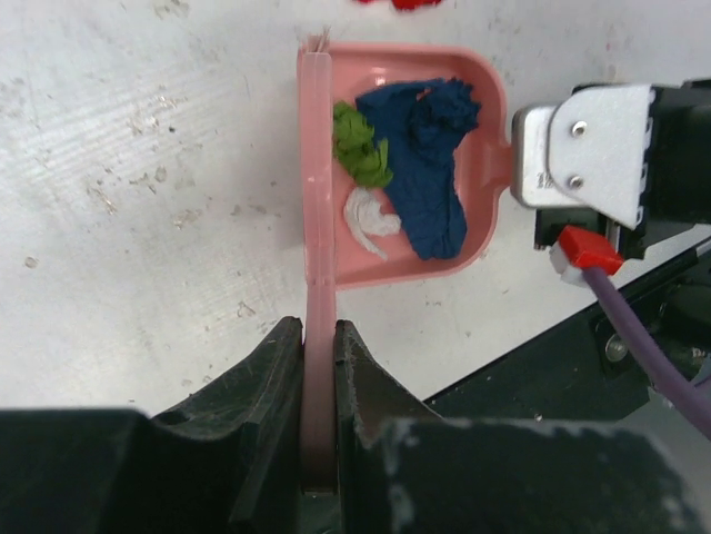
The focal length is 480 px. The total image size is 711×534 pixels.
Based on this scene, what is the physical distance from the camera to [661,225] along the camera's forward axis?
247 mm

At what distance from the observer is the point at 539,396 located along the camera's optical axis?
0.47 meters

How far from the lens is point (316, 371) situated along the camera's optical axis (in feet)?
0.39

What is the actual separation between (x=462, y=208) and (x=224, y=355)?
7.94 inches

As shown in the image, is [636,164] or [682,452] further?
[682,452]

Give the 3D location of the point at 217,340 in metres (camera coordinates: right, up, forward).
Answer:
(-0.102, -0.055, 0.350)

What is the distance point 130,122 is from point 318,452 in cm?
27.3

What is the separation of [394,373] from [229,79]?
261 mm

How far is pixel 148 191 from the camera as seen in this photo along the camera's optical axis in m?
0.31

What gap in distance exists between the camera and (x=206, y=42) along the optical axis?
1.012 feet

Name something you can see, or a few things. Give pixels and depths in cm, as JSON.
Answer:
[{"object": "green scrap", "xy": [361, 145], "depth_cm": 29.0}, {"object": "white scrap", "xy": [370, 217], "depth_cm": 31.5}, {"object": "dark blue scrap", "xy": [424, 156], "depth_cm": 30.9}, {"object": "pink dustpan", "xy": [486, 94], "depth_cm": 31.1}, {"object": "pink hand brush", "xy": [317, 201], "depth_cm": 15.0}]

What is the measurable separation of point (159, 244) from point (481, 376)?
0.30 meters

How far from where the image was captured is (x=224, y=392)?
0.09 metres

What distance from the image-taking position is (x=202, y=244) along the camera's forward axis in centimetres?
33.3

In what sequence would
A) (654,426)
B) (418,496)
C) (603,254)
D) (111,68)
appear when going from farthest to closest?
(654,426) → (111,68) → (603,254) → (418,496)

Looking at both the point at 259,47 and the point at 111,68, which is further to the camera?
the point at 259,47

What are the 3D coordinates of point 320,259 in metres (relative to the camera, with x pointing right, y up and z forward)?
(-0.011, 0.002, 0.146)

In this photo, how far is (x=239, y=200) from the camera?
1.102 ft
